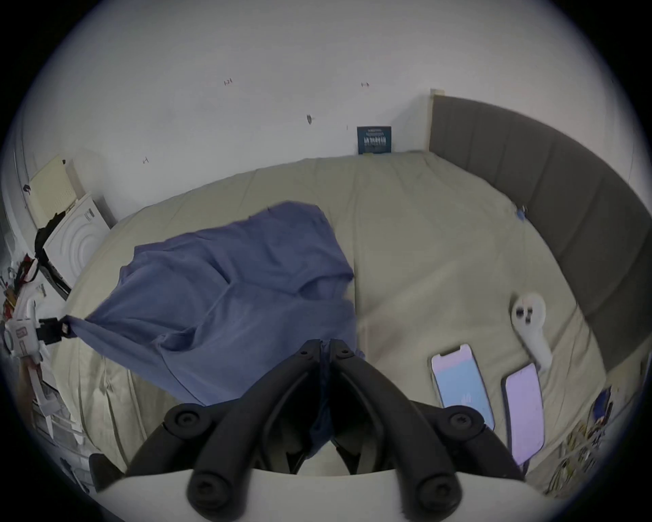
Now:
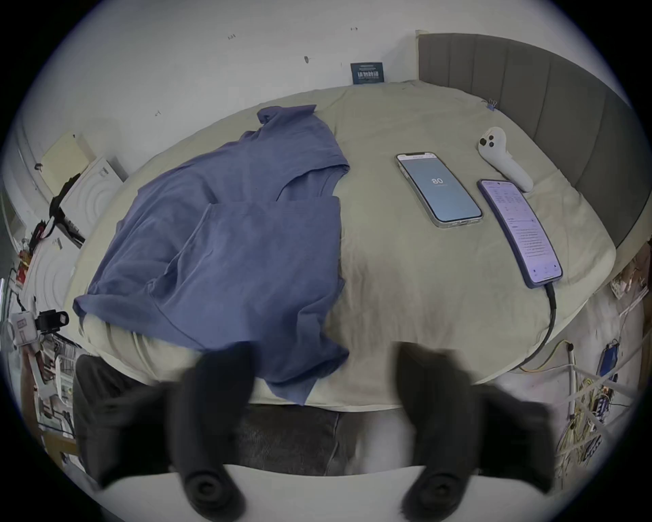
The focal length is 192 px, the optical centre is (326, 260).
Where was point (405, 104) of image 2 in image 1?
[432, 218]
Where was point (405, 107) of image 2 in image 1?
[433, 230]
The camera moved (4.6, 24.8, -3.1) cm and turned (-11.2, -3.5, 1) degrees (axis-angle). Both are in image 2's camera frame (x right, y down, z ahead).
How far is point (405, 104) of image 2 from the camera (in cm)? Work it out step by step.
In image 1: (432, 218)
Lens distortion: too large to triangulate
Depth ≈ 37.4 cm
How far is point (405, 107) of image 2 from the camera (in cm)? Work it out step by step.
In image 1: (433, 230)
Lens distortion: too large to triangulate
Depth ≈ 35.7 cm
